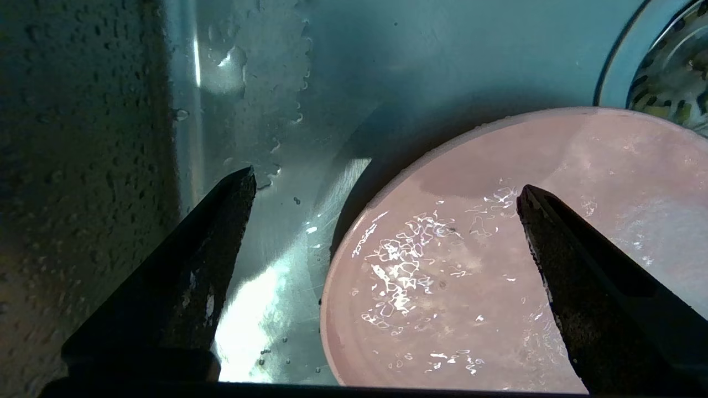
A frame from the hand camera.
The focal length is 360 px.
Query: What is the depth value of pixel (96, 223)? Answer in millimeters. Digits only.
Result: 111
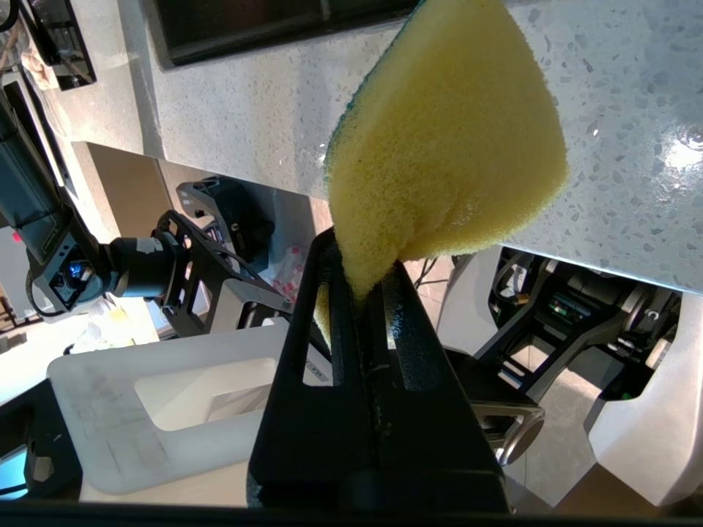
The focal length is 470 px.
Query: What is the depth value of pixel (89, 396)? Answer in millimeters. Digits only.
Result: 328
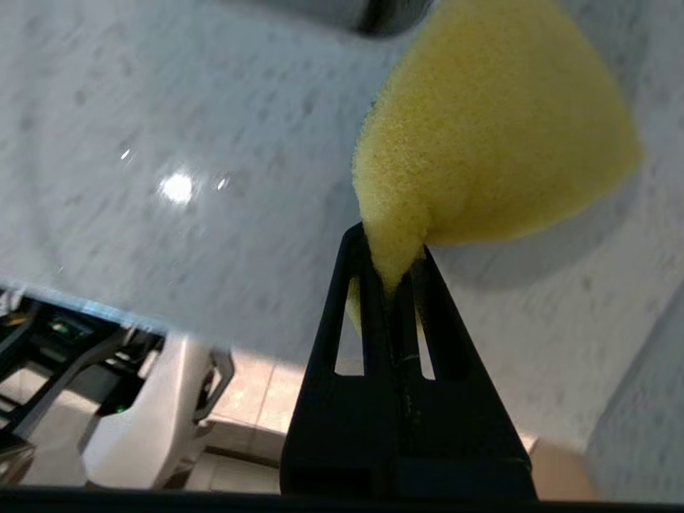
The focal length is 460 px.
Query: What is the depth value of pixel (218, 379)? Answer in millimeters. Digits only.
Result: 949
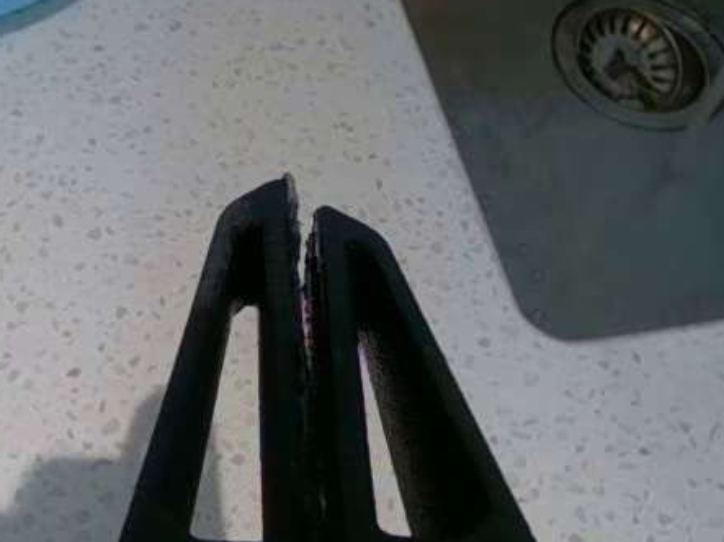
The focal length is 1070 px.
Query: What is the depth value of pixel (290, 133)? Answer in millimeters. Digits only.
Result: 348
